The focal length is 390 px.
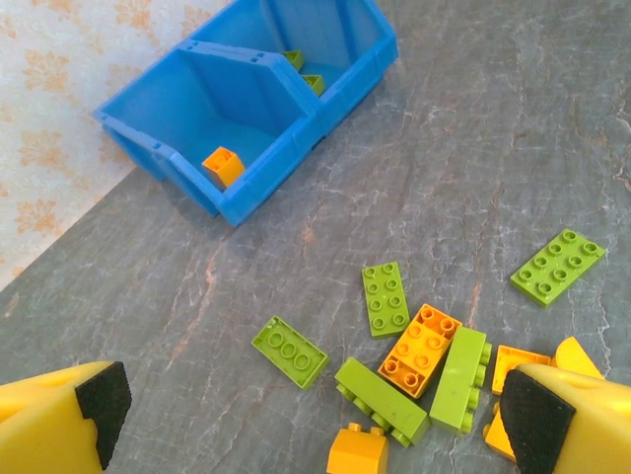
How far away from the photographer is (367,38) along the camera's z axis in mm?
484

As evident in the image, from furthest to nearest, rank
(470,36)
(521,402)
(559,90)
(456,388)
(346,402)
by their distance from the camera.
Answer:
(470,36)
(559,90)
(346,402)
(456,388)
(521,402)

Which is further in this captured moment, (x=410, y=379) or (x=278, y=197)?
(x=278, y=197)

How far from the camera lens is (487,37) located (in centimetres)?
49.7

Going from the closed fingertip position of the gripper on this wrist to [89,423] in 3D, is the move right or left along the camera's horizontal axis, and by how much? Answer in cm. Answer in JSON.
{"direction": "left", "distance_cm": 4.6}

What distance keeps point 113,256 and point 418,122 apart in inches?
15.85

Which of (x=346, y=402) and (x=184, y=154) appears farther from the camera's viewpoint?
(x=184, y=154)

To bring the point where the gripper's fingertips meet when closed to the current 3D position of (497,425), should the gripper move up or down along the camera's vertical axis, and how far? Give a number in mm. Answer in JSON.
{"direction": "down", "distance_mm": 82}

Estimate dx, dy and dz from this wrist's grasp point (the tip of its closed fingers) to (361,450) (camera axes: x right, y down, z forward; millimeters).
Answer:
(31, 100, 150)

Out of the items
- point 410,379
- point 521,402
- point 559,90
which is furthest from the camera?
point 559,90

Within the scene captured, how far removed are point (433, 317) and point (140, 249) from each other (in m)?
0.35

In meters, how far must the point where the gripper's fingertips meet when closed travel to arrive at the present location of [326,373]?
0.23

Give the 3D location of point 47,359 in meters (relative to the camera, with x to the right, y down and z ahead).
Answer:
(-0.285, 0.132, 0.416)

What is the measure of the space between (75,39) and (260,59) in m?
0.26

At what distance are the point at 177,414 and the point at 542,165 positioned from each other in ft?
1.30

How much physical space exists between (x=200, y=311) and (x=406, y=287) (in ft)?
0.66

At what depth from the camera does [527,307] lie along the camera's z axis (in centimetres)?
28.9

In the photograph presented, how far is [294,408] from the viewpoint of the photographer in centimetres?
30.1

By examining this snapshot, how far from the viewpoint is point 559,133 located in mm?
371

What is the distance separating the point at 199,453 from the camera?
0.998 ft

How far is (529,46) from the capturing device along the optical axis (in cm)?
45.9

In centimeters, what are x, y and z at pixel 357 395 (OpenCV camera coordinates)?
(3.2, 10.6, 26.2)

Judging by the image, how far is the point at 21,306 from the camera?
0.48 meters

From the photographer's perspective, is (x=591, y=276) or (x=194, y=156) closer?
(x=591, y=276)

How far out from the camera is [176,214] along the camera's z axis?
0.49 meters

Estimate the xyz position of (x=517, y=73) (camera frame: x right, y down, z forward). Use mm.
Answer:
(236, -188, 439)

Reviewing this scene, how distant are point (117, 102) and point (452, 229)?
0.43 metres
